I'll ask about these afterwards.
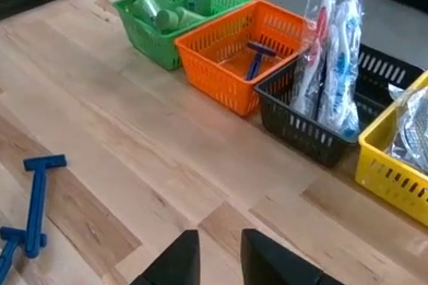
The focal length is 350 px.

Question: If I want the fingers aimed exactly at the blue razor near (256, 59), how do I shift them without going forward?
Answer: right by 7.1 centimeters, then up by 4.2 centimeters

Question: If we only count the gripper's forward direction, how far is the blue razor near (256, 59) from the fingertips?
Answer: 38.3 centimeters

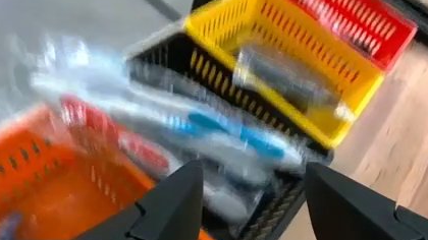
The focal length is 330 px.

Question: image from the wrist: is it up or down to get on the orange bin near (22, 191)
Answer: down

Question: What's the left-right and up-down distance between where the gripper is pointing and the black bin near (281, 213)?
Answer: right by 2.5 centimeters, then down by 7.0 centimeters

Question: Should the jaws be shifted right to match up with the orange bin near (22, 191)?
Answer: no

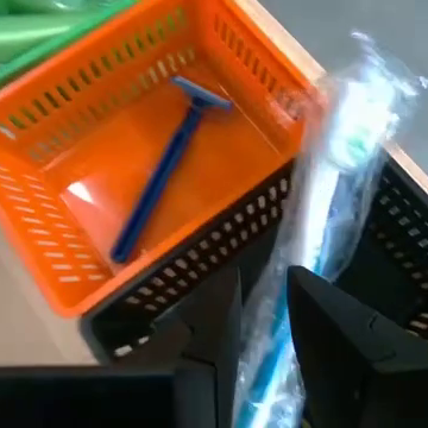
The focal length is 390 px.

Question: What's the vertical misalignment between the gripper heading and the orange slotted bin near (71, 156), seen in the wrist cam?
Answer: up by 0.6 centimeters

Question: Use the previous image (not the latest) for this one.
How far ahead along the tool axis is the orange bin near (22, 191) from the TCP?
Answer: 8.3 centimeters

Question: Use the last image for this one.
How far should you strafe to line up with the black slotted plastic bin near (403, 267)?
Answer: right by 8.2 centimeters

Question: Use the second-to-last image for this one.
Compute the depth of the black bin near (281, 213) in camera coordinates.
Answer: 21.0 centimeters

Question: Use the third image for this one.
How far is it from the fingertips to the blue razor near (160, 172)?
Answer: 13.4 centimeters

